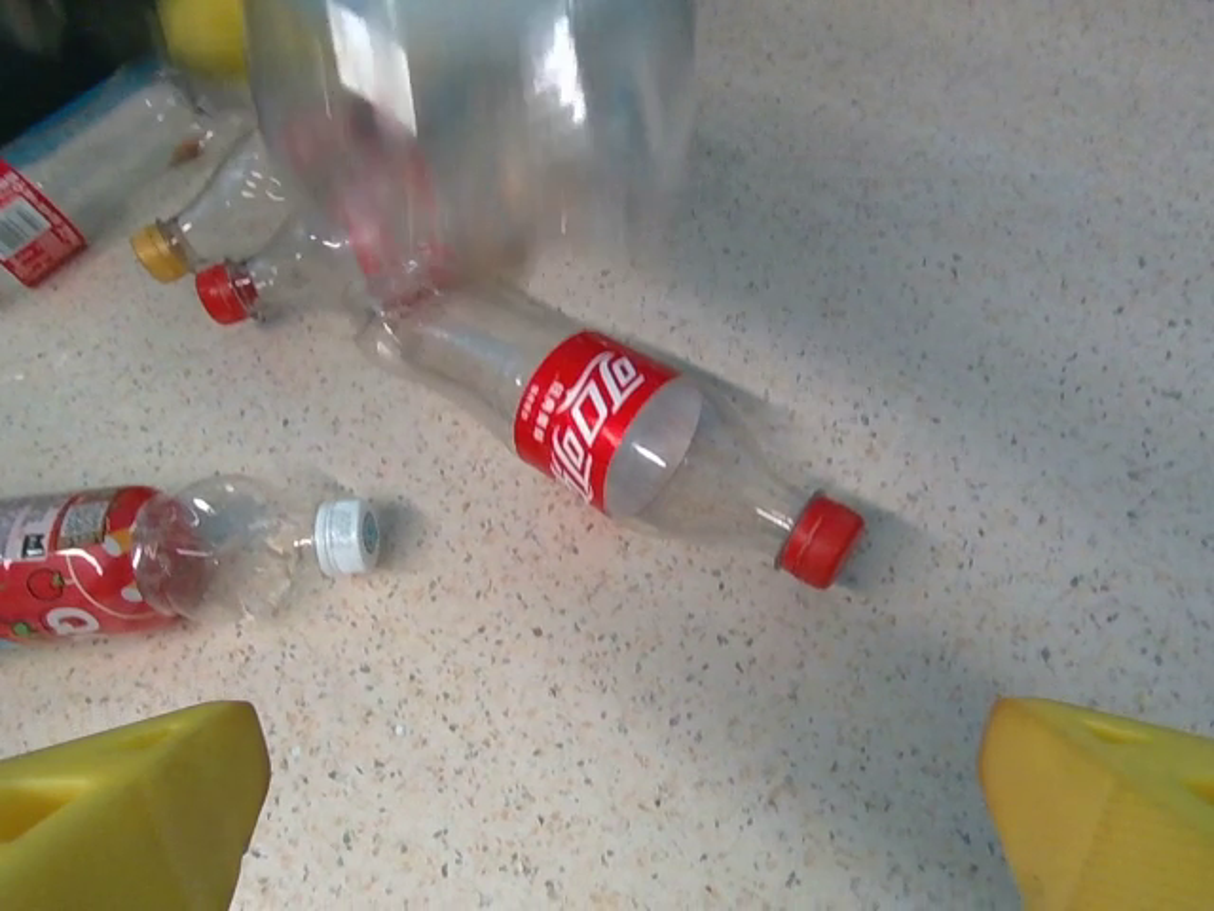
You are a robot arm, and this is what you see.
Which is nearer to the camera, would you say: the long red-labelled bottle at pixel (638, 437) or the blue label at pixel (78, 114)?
The long red-labelled bottle.

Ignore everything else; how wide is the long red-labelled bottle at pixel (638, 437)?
5.7 centimeters.

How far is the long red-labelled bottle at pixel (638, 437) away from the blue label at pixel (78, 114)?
57.8 centimeters.

